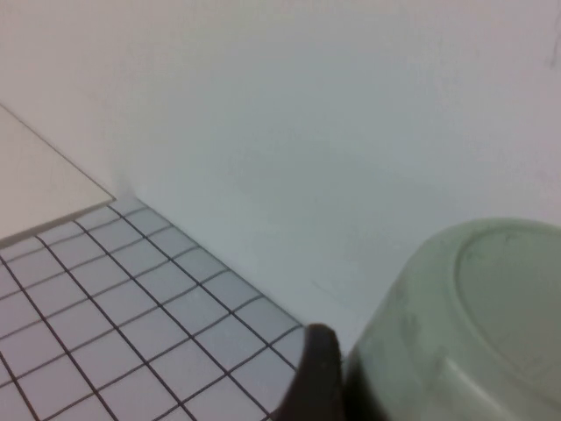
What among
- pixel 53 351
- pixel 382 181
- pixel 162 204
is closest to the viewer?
pixel 382 181

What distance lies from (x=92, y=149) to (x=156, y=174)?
0.129m

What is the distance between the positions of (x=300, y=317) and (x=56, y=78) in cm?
36.4

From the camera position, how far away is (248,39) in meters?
0.323

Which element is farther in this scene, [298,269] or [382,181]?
[298,269]

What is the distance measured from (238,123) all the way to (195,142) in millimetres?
65

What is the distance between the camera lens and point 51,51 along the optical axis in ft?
1.778

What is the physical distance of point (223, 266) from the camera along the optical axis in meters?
0.483

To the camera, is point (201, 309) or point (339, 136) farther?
point (201, 309)

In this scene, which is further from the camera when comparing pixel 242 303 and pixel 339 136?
pixel 242 303

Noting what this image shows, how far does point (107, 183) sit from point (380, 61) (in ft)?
1.344

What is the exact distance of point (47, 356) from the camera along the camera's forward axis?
15.25 inches

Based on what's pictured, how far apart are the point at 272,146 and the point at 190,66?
0.088 m

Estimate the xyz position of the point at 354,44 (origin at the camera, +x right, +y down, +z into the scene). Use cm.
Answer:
(4.1, -8.7, 26.7)

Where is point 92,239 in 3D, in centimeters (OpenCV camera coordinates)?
(-17.4, 2.1, 51.2)

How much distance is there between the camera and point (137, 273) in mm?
466

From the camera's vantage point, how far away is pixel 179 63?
0.387m

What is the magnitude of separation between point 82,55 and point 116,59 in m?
0.064

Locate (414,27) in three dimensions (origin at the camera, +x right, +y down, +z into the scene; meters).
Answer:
(0.063, -0.085, 0.239)

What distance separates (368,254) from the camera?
329 mm

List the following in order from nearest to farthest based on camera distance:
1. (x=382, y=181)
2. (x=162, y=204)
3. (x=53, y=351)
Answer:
(x=382, y=181), (x=53, y=351), (x=162, y=204)

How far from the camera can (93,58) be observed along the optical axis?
18.79 inches

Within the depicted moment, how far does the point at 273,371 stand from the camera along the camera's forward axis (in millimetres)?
380
